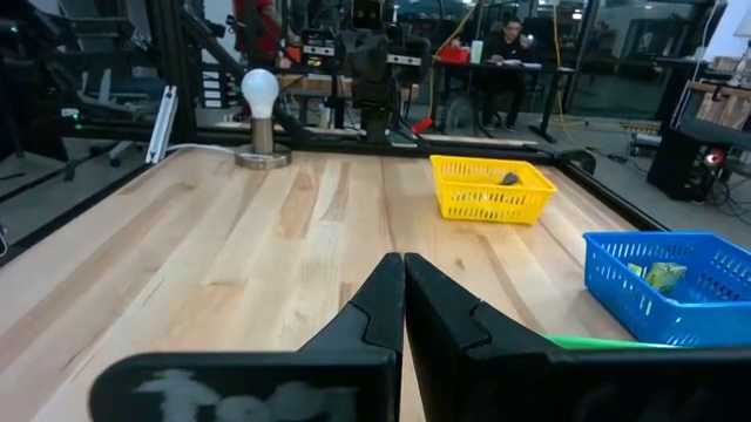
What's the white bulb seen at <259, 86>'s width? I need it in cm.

5.3 cm

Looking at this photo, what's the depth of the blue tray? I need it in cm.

29.3 cm

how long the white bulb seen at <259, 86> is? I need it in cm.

7.5 cm

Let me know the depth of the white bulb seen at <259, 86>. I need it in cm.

60.6 cm

